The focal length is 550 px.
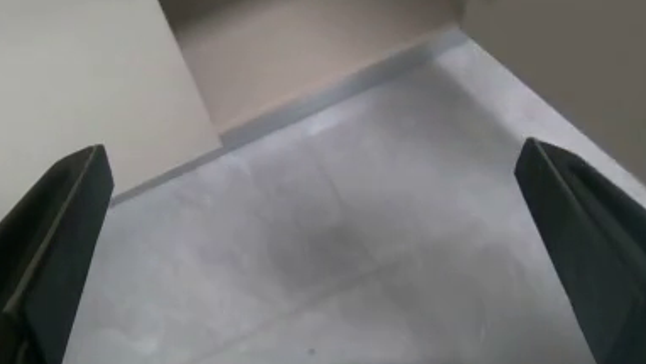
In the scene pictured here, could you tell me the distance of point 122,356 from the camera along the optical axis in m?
0.726

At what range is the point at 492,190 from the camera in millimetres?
836

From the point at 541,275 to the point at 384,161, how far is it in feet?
0.886

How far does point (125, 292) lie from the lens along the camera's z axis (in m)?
0.756

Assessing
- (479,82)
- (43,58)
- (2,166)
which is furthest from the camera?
(479,82)

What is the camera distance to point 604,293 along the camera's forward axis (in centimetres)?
9.7

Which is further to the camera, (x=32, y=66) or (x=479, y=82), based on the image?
(x=479, y=82)

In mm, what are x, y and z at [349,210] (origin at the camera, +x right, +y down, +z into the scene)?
(37, 42, 818)

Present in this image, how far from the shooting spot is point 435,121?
0.879 meters

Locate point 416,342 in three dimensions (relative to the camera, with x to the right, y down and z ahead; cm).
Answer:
(12.4, 21.4, 74.7)

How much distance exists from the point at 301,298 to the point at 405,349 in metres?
0.153

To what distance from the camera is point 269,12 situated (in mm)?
781

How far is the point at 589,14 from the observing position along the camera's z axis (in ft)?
1.952

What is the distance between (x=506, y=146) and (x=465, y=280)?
0.727ft

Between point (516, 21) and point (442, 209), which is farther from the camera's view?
point (442, 209)

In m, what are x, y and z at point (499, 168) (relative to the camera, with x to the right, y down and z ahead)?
(0.263, -0.021, 0.850)

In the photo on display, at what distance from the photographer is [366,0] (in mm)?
789

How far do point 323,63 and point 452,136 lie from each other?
24.8 centimetres

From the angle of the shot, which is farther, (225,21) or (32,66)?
(225,21)

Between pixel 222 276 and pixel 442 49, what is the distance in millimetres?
501

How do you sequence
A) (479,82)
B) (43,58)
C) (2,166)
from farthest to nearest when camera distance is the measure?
(479,82) > (2,166) > (43,58)

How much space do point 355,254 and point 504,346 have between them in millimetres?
230

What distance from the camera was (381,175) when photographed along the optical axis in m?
0.840
